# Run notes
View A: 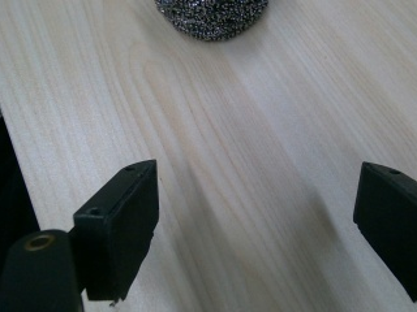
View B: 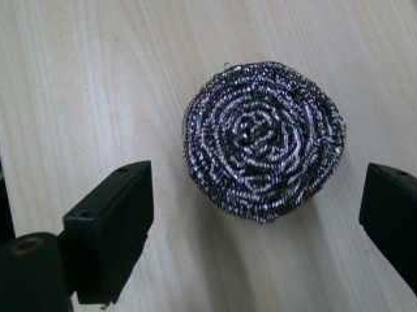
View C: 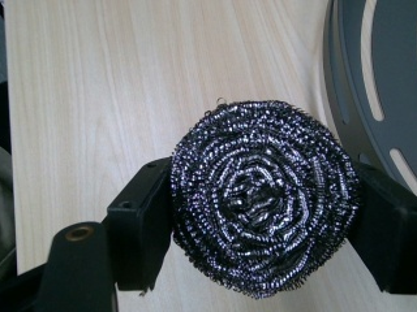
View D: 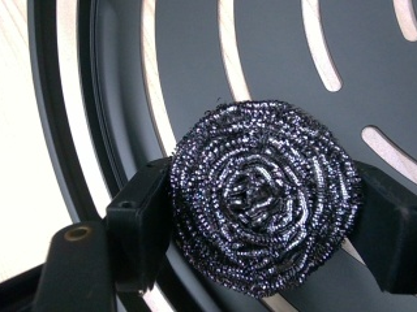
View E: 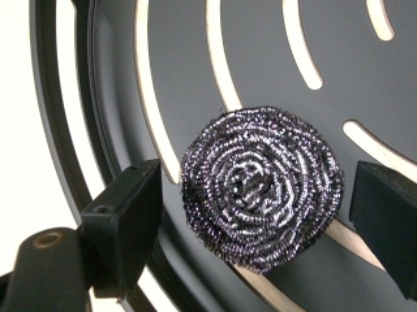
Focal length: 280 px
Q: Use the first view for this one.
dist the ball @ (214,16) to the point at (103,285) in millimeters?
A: 112
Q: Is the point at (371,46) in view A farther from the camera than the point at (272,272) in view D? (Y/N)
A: Y.
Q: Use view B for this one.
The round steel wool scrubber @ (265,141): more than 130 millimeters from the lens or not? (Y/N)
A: N.
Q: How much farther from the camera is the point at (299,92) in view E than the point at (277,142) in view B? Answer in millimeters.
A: 44
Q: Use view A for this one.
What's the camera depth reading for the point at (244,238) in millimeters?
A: 118
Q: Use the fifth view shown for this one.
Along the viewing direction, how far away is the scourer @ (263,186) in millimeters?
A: 95
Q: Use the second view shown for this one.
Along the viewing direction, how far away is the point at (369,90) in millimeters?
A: 133
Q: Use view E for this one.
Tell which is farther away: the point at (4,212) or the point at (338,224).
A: point at (4,212)
